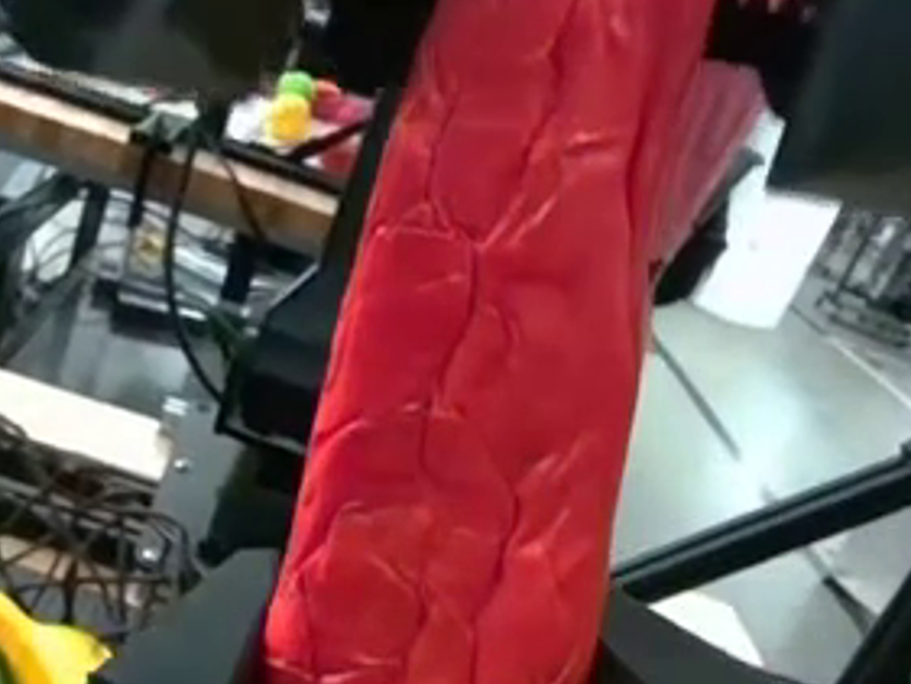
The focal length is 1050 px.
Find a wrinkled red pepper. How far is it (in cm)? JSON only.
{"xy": [491, 351], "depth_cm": 8.0}
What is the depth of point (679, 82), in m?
0.079
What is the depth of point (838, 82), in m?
0.081
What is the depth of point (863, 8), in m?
0.078
